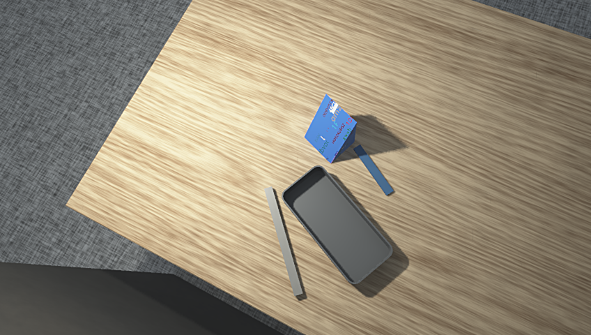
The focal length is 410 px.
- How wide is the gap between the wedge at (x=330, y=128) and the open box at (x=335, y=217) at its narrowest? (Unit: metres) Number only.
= 0.022
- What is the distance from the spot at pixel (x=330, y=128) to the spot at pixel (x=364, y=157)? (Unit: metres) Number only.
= 0.099
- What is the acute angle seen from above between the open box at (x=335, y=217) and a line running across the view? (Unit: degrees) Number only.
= 51
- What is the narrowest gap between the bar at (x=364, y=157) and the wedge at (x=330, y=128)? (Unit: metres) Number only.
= 0.010
